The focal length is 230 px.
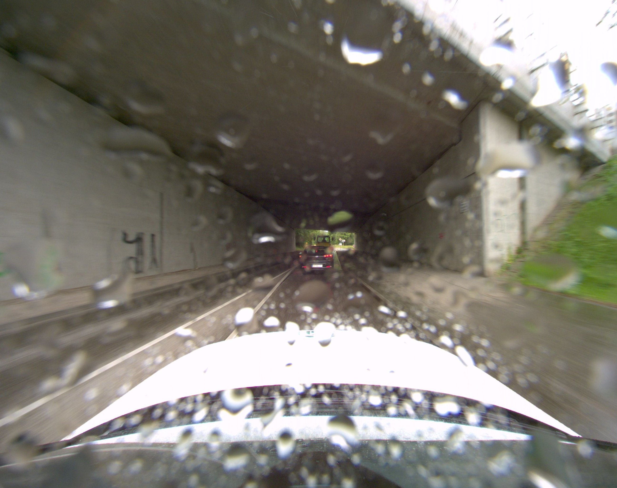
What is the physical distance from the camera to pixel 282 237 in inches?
1508

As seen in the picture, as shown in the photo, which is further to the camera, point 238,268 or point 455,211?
point 238,268

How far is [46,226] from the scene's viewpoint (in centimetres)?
681

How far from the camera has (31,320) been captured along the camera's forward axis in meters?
4.55

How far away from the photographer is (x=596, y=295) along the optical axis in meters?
4.99

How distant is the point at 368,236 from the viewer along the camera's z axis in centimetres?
3671

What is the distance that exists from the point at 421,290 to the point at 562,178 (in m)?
12.5

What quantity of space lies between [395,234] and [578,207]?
11509mm

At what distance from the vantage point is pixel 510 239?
362 inches

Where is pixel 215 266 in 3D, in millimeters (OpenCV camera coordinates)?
(-6474, 1597, 15303)

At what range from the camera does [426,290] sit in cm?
662

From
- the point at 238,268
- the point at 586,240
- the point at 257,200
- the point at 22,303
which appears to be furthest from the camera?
the point at 257,200

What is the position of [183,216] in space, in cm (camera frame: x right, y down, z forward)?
(-735, -148, 1309)

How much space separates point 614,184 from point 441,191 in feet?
22.9

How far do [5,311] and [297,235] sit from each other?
5501 centimetres

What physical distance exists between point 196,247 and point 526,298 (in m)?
15.1

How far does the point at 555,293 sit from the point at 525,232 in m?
5.48

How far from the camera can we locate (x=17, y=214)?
620cm

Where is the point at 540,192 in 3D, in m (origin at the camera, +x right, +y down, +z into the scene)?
(10.58, -2.27, 10.72)

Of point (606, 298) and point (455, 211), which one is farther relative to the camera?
point (455, 211)

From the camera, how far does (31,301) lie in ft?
19.5

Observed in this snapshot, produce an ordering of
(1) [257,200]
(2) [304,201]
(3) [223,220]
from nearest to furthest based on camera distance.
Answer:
1. (3) [223,220]
2. (2) [304,201]
3. (1) [257,200]
